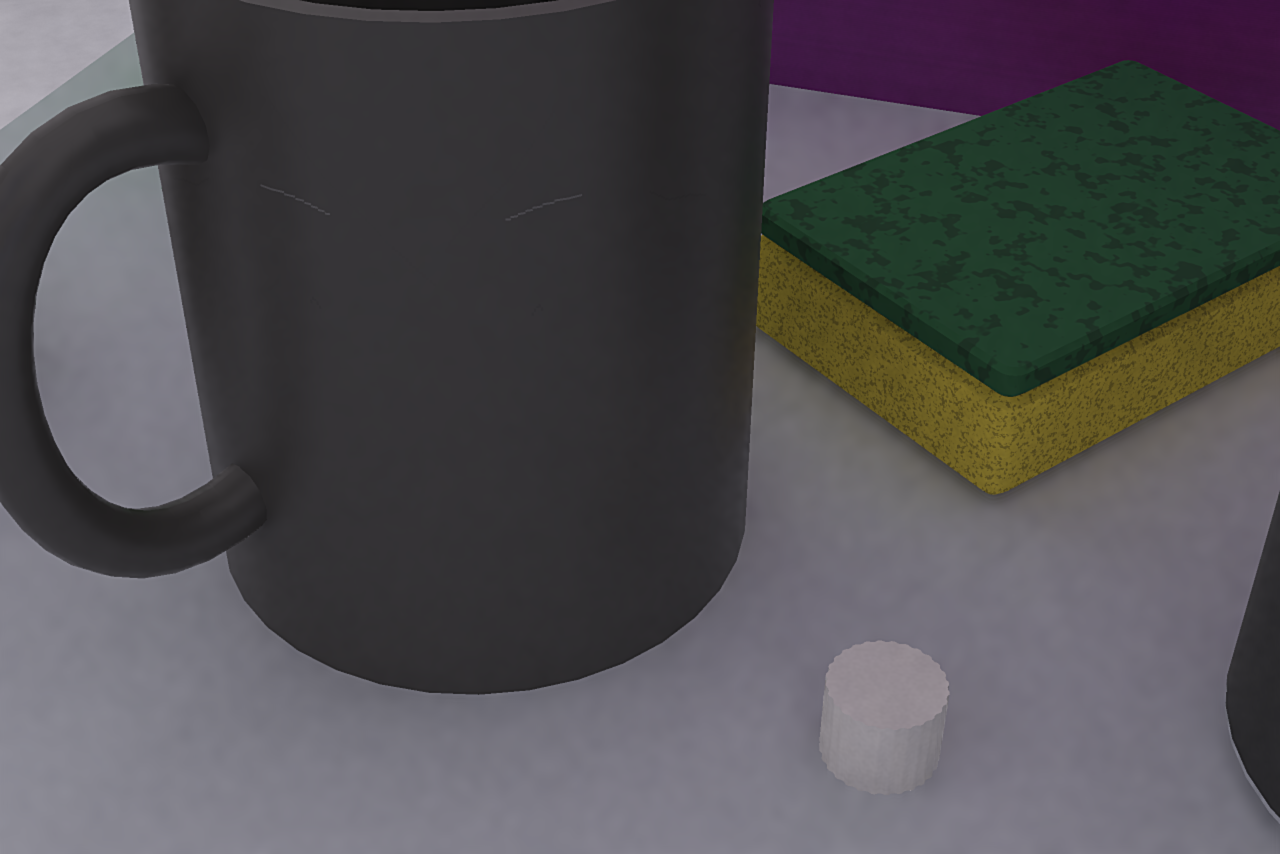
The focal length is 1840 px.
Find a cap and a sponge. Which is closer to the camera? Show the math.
Cap: at (883, 717), depth ≈ 25.4 cm
Sponge: at (1036, 270), depth ≈ 31.8 cm
Depths: 25.4 < 31.8
Closer to the camera: cap
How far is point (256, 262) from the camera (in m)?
0.237
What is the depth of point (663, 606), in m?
0.280
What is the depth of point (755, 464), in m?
0.320
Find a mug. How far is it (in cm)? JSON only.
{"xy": [430, 320], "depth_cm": 23.4}
